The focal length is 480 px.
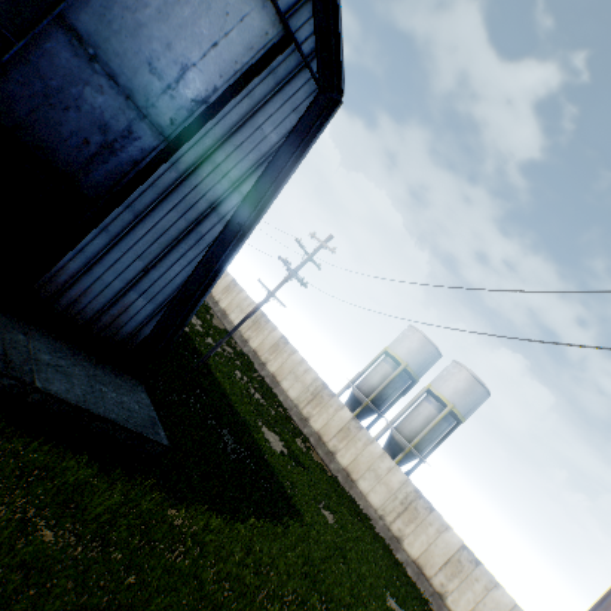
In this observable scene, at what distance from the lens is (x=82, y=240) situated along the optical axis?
13134 mm

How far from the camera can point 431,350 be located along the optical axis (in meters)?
41.1

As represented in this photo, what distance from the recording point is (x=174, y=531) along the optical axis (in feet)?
38.1

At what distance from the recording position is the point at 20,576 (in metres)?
7.66

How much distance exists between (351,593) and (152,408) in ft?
33.0

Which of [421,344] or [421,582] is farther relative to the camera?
[421,344]

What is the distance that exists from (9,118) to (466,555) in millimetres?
27730

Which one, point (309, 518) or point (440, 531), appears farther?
point (440, 531)

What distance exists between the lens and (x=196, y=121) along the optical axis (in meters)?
13.1

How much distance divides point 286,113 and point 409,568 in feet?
81.7

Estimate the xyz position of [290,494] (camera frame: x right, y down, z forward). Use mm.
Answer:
(-614, 8242, 20556)

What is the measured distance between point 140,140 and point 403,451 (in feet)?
102

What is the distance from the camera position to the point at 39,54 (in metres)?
10.9

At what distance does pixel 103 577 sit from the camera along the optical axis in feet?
28.1

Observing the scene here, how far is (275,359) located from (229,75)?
29.6 metres

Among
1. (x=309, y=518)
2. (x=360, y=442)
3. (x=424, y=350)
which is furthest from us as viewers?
(x=424, y=350)

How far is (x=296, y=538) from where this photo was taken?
17183 mm

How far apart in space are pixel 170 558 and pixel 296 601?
18.5ft

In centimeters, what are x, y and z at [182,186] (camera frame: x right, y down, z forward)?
(-351, -339, 1394)

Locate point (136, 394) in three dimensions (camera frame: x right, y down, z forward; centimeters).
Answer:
(-524, 279, 1500)

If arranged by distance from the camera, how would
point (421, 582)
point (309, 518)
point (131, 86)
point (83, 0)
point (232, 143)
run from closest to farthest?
point (83, 0)
point (131, 86)
point (232, 143)
point (309, 518)
point (421, 582)

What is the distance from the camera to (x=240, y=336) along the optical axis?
145ft

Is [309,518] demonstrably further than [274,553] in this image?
Yes
